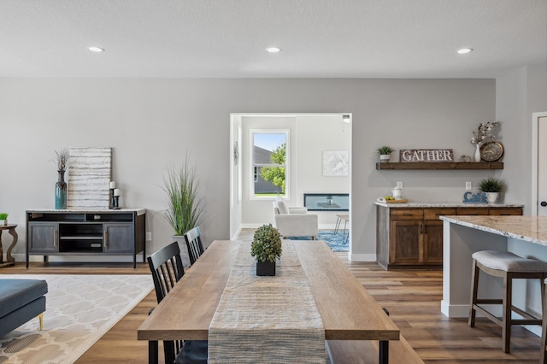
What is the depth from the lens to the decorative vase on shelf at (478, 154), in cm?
541.4
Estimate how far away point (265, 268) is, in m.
1.940
